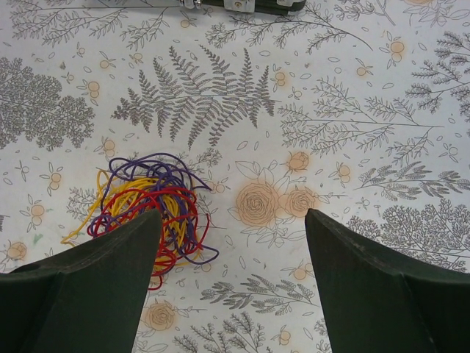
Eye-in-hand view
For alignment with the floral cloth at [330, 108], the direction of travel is right.
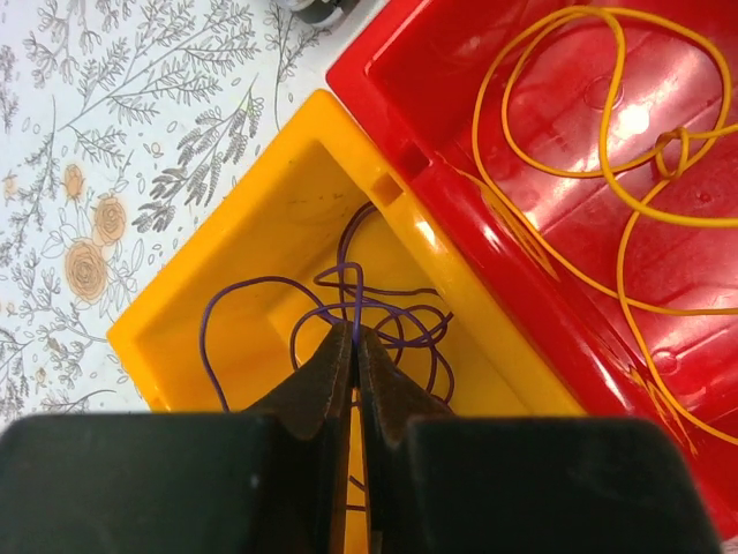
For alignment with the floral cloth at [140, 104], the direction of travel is left.
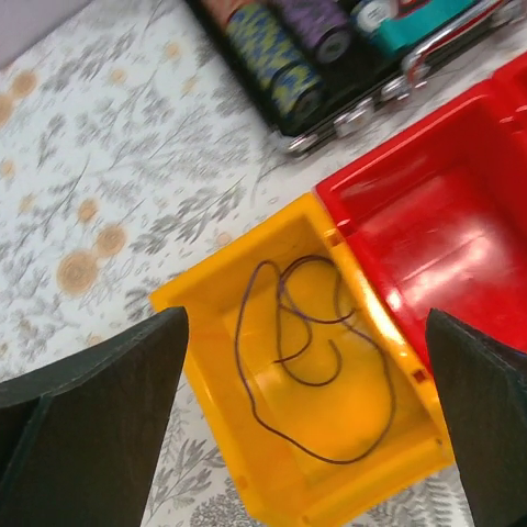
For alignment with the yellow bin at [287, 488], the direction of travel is left.
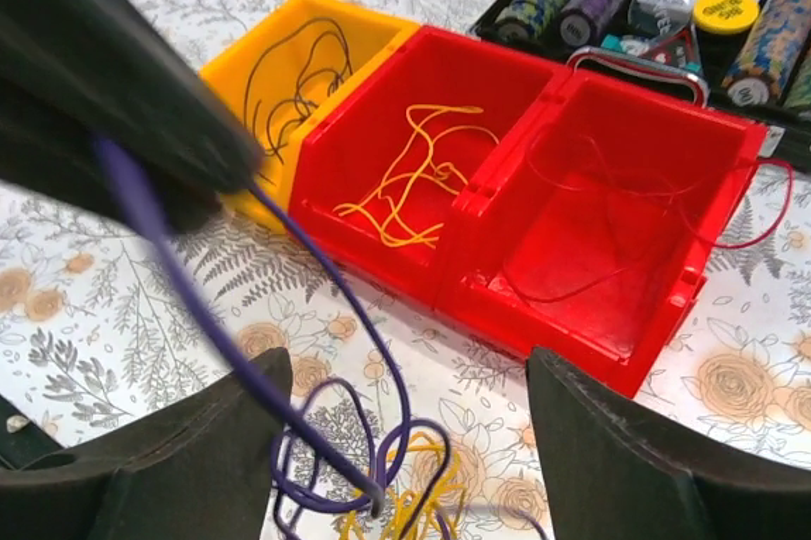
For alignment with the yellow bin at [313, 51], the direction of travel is left.
